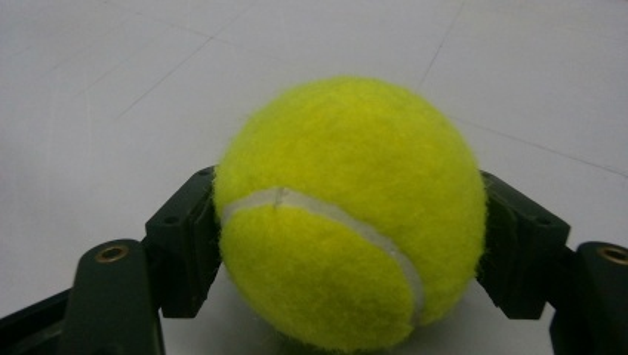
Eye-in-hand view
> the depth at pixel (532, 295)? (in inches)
2.8
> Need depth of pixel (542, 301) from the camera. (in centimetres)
7.1
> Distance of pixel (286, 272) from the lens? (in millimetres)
55
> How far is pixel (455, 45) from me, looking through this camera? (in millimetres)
179
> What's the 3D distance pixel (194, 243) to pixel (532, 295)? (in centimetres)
7.6
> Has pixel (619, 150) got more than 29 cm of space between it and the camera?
no
